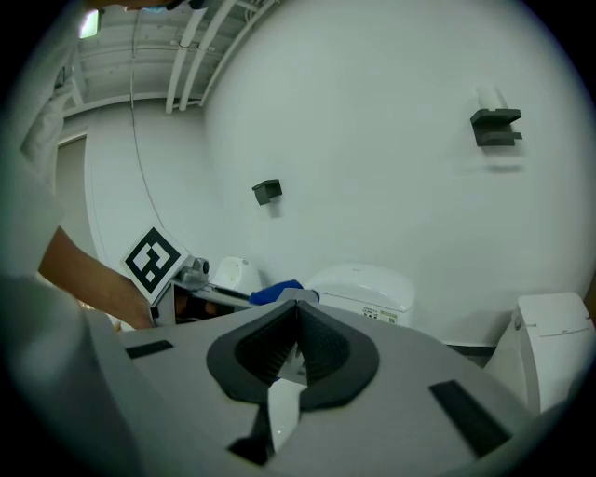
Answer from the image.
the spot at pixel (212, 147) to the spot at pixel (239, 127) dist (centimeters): 63.8
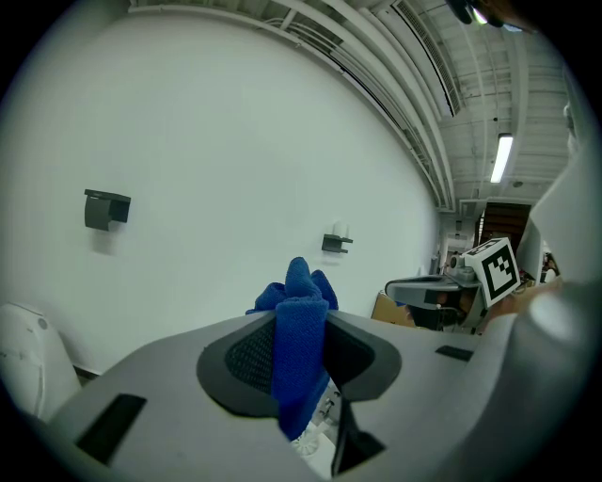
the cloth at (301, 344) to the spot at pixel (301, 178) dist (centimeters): 70.3
